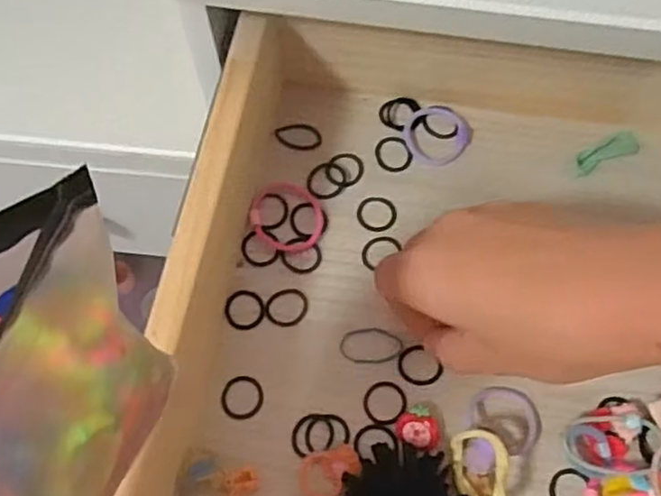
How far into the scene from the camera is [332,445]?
0.308 m

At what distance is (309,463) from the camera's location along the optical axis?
0.302 m

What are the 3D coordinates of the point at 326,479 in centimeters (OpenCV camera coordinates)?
(-0.2, 10.3, 30.1)

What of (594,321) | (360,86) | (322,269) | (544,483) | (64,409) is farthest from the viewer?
(360,86)

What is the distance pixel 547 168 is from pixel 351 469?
0.632ft

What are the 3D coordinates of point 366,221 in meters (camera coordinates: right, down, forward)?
(0.019, -0.014, 0.358)

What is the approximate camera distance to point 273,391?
32.3cm

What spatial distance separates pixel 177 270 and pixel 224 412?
77 mm

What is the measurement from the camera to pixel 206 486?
298 millimetres

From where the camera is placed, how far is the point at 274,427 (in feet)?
1.033

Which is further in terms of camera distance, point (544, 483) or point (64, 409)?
point (544, 483)

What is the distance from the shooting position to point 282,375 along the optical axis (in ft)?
1.070

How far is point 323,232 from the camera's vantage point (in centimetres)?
35.5

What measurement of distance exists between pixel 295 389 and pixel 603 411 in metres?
0.142

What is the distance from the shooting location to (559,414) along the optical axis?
31.4 centimetres

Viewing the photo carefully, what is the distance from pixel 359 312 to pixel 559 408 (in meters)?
0.103

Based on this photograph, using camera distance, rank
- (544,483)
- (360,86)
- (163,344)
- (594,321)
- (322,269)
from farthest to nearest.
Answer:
(360,86) → (322,269) → (544,483) → (163,344) → (594,321)

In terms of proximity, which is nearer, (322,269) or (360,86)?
(322,269)

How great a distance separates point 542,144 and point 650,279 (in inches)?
6.65

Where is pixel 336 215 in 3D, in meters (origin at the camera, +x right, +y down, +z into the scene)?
(0.003, -0.017, 0.360)

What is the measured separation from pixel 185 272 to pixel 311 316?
3.12 inches

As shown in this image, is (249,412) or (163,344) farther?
(249,412)

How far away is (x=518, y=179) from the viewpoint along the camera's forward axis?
369mm
